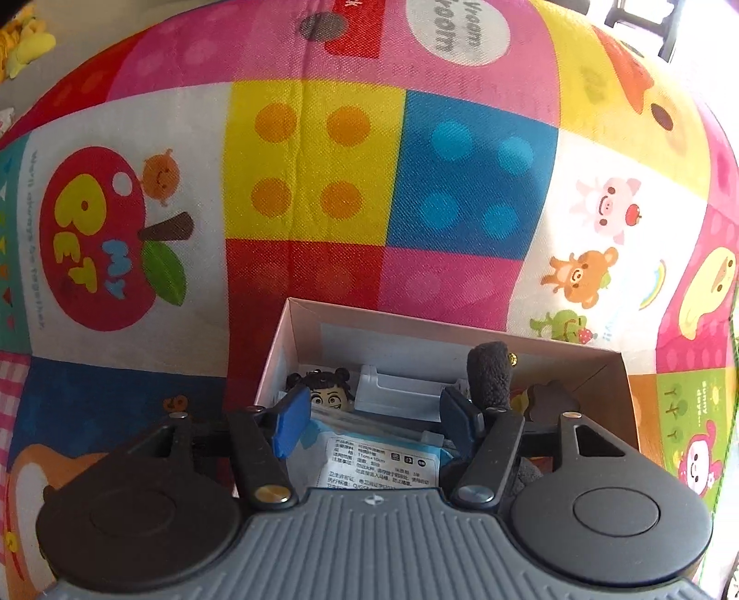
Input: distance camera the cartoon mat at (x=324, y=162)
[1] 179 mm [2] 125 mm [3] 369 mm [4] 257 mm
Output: [1] 179 mm
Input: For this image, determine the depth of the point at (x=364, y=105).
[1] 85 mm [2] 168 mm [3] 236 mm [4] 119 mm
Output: [2] 168 mm
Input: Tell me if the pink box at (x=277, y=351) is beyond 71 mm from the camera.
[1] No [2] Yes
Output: [2] Yes
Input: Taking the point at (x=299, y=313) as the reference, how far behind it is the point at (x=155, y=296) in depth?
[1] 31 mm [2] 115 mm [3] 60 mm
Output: [1] 31 mm
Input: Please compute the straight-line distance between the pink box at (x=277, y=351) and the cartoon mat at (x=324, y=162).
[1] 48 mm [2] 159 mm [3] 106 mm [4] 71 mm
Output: [3] 106 mm
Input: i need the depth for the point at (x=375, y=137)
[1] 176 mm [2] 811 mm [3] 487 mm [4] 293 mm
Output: [1] 176 mm
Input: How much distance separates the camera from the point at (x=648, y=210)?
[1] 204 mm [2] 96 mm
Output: [1] 204 mm
